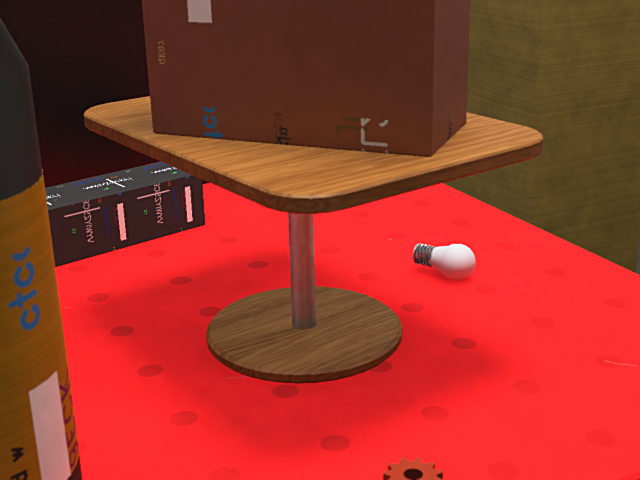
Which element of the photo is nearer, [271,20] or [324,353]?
[271,20]

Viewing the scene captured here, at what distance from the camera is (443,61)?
0.424m

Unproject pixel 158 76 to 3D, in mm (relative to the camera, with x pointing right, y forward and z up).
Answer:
(-78, 463, 79)

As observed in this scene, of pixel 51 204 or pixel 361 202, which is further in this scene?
pixel 51 204

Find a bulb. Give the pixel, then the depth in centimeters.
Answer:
(446, 259), 59.8 centimeters

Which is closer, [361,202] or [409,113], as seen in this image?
[361,202]

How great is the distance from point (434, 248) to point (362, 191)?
232 millimetres

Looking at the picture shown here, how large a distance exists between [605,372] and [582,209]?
75.45 inches

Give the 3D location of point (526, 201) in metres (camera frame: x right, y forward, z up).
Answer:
(0.491, 2.273, 0.091)

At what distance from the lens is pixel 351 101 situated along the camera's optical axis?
43.0 centimetres

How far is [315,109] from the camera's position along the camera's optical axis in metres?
0.438

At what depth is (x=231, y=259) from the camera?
25.61 inches

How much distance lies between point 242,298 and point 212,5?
193 mm

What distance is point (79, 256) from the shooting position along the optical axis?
2.143 ft

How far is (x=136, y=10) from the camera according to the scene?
0.723 meters

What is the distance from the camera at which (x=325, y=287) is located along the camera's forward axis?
0.583 m

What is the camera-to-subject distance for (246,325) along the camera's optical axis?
536 mm

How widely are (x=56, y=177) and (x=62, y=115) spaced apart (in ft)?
0.174
